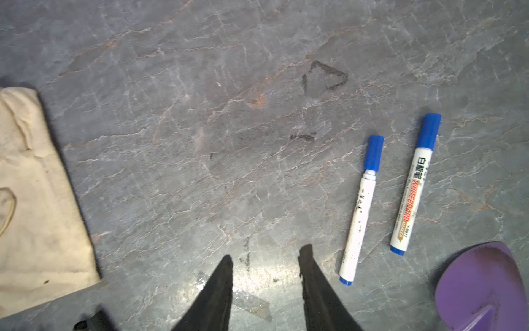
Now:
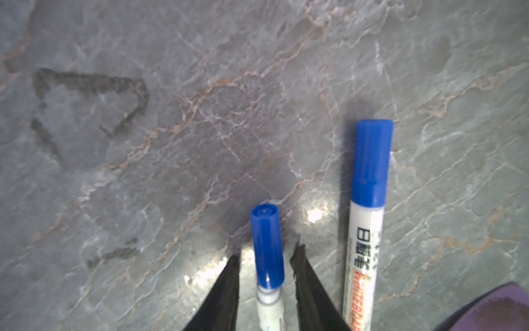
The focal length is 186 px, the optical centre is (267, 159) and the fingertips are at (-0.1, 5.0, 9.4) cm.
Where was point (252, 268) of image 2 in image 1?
[361, 167]
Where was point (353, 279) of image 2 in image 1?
[411, 185]
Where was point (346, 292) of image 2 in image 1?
[405, 195]
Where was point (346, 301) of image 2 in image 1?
[404, 200]
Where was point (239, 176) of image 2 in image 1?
[368, 121]
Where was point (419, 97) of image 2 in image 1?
[452, 115]
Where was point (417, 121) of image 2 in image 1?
[451, 125]
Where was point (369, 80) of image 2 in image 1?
[432, 101]
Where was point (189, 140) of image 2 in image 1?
[355, 100]
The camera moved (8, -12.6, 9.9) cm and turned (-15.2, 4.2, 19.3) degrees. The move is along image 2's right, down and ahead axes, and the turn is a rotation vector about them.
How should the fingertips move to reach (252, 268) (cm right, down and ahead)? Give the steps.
Same point in image 1: (361, 167)
Lens distortion: small
Corrected for the turn = (361, 167) rotated by (15.2, -4.2, -19.3) degrees = (337, 88)
Parallax in y = 88 - 268 = -180 px
Pixels from centre = 88 - 159 = -71 px
Depth = (focal length × move down - pixels from centre × move ahead) / parallax = (186 × (-12.6) - (-71) × 9.9) / (-180) = (-2343.6 - (-702.9)) / (-180) = -1640.7 / (-180) = 9.1 cm
Right of the camera ≈ -0.8 cm
Down from the camera ≈ 5.0 cm
Offset = (right, down, depth) - fingertips = (-0.8, 5.0, 9.1) - (-0.1, 5.0, 9.4) = (-0.7, 0.0, -0.3) cm
Between the fingers? yes
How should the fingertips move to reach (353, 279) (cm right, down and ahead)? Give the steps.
Same point in image 1: (411, 185)
Lens distortion: small
Corrected for the turn = (411, 185) rotated by (15.2, -4.2, -19.3) degrees = (387, 90)
Parallax in y = 90 - 279 = -189 px
Pixels from centre = 90 - 159 = -69 px
Depth = (focal length × move down - pixels from centre × move ahead) / parallax = (186 × (-12.6) - (-69) × 9.9) / (-189) = (-2343.6 - (-683.1)) / (-189) = -1660.5 / (-189) = 8.8 cm
Right of the camera ≈ 4.1 cm
Down from the camera ≈ 5.3 cm
Offset = (right, down, depth) - fingertips = (4.1, 5.3, 8.8) - (-0.1, 5.0, 9.4) = (4.2, 0.3, -0.6) cm
Between the fingers? maybe
